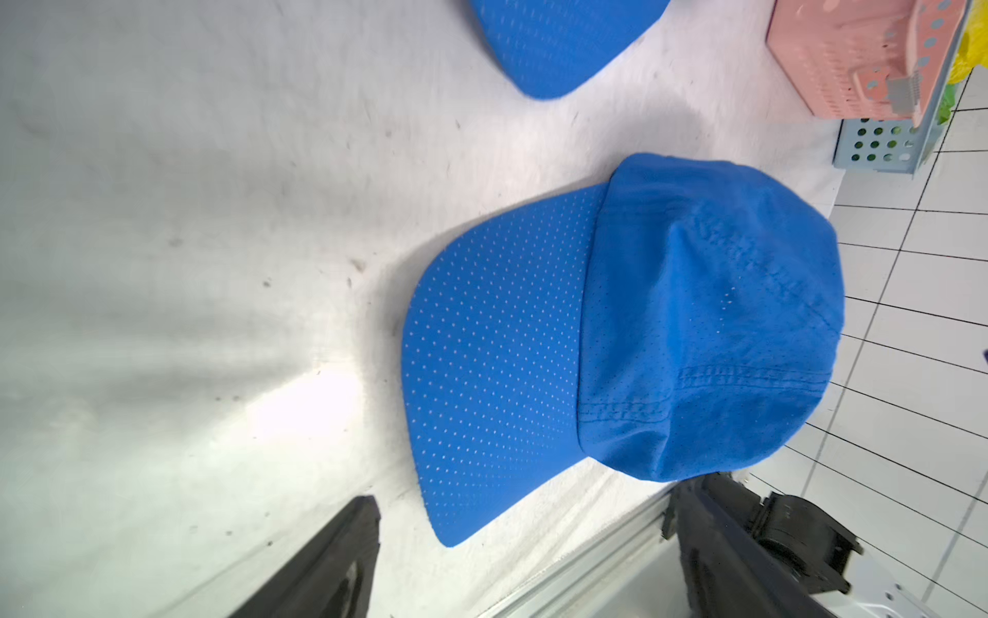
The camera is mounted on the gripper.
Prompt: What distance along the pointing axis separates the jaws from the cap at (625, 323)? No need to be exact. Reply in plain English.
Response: The cap at (625, 323) is 9 cm ahead.

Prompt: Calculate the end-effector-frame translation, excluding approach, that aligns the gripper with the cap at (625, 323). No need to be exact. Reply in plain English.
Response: That's 6 cm right and 1 cm up.

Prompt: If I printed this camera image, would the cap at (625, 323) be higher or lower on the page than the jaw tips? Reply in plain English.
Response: In the camera image, the cap at (625, 323) appears higher than the jaw tips.

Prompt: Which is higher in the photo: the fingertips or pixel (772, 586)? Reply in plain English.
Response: The fingertips are higher in the photo.

